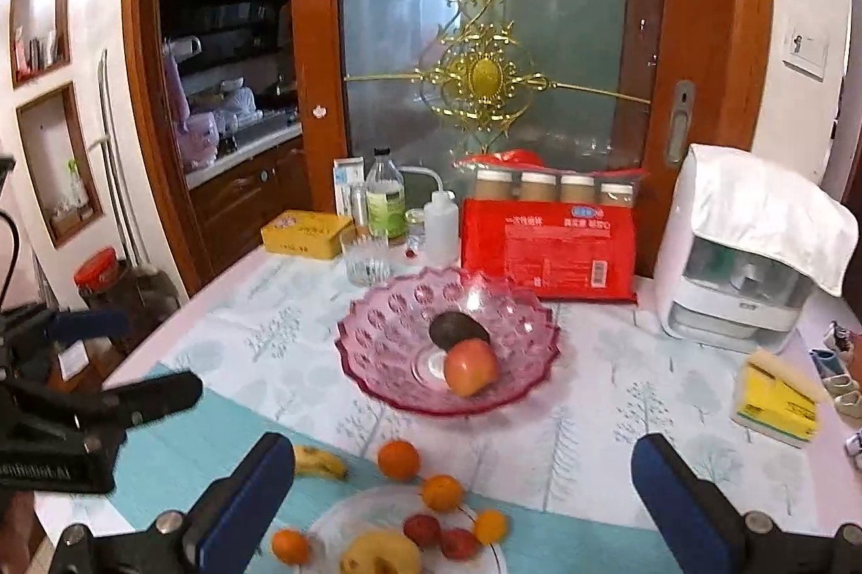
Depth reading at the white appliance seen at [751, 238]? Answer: That's 41.6 cm.
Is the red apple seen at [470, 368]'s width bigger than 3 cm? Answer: yes
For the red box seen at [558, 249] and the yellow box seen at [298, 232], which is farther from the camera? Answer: the yellow box
